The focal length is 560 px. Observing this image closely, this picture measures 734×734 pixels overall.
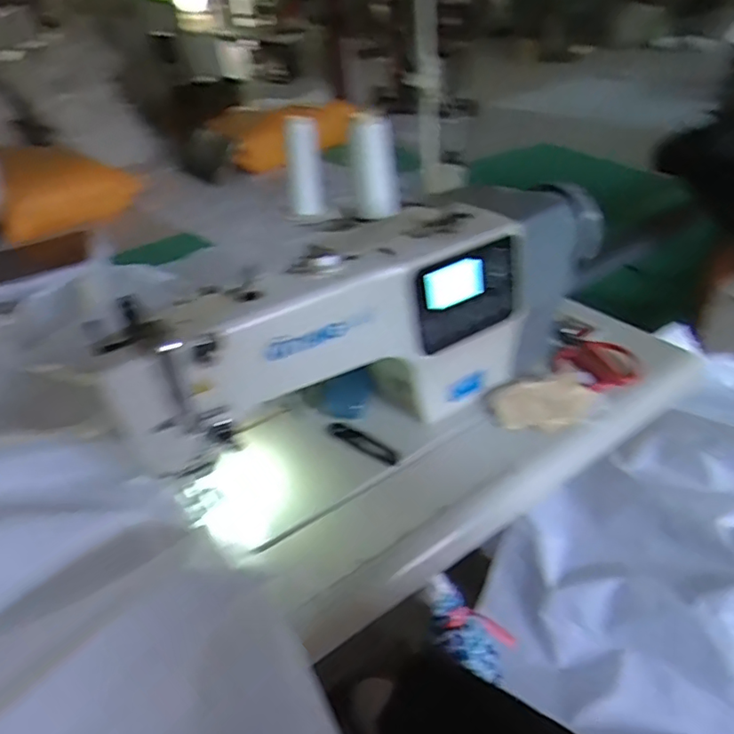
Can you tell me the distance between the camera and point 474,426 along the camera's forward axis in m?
0.685

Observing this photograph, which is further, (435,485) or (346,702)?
(346,702)

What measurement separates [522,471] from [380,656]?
2.106 feet

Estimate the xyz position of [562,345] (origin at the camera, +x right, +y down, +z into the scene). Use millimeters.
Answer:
(281, -31, 811)

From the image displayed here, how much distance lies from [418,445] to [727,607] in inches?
18.93

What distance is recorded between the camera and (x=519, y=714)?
617 millimetres

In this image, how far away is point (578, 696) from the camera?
77.3cm

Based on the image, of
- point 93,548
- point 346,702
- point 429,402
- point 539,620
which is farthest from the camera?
point 346,702

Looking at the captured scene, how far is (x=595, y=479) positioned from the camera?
0.906 meters

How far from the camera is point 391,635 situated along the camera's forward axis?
3.641 ft

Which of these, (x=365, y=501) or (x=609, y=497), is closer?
(x=365, y=501)

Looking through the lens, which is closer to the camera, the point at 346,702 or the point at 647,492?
the point at 647,492

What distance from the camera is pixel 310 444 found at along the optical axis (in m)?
0.709

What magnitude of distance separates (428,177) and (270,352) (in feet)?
2.088

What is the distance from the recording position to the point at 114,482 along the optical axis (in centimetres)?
58.2

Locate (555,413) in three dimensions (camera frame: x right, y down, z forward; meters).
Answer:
(0.232, 0.057, 0.691)

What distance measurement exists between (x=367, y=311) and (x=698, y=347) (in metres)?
0.765

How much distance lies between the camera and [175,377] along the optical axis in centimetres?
48.0

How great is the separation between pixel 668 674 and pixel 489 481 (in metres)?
0.411

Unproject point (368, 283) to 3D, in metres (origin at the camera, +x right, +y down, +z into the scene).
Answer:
(0.001, -0.082, 0.553)

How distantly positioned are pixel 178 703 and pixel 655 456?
2.466ft

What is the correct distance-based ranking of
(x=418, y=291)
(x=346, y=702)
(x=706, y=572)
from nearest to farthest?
(x=418, y=291) → (x=706, y=572) → (x=346, y=702)

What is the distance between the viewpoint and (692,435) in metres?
0.862
